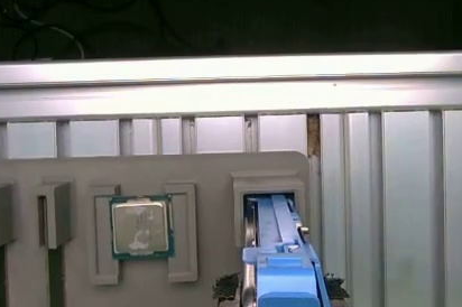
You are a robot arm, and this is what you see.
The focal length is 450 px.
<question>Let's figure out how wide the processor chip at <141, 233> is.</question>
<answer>3.4 cm</answer>
